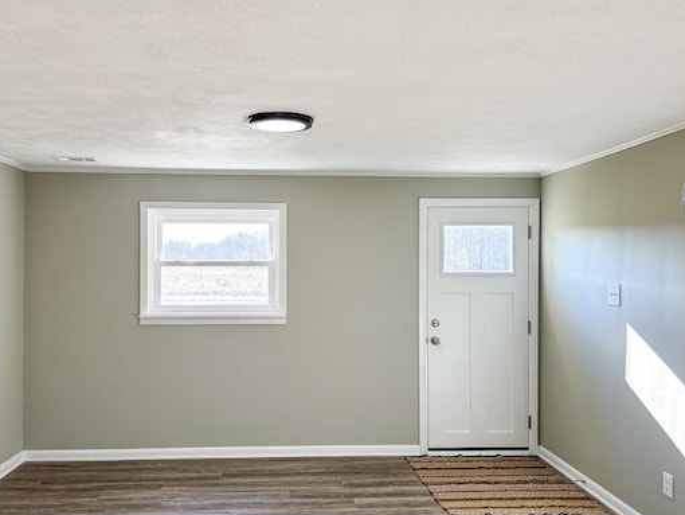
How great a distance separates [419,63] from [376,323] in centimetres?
303

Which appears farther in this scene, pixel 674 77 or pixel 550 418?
pixel 550 418

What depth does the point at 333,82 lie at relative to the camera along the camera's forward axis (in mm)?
2491

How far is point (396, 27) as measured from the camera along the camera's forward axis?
6.30 feet

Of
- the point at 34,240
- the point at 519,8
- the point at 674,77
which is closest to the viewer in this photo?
the point at 519,8

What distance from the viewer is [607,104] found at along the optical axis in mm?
2893

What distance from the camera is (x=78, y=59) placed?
218cm

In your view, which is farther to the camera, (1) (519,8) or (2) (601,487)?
(2) (601,487)

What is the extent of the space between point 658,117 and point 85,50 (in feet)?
8.74

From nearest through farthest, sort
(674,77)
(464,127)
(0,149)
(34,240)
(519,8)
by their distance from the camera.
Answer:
1. (519,8)
2. (674,77)
3. (464,127)
4. (0,149)
5. (34,240)

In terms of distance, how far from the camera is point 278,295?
4.94 metres

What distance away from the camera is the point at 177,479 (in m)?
4.36

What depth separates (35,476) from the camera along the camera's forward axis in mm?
4350

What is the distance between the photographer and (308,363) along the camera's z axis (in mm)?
4962

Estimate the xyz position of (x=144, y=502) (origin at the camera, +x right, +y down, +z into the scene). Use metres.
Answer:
(-1.27, 1.57, 3.90)

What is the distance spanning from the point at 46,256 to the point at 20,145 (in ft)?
3.89

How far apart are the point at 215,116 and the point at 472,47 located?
139 centimetres

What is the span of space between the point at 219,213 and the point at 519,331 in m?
2.61

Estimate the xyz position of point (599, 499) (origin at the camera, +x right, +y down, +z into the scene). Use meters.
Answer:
(1.66, 1.56, 4.08)

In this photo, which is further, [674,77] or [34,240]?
[34,240]

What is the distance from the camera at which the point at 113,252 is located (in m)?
4.78

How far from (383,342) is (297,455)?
114 cm

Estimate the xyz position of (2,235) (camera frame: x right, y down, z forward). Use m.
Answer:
(-2.43, -0.15, 4.32)
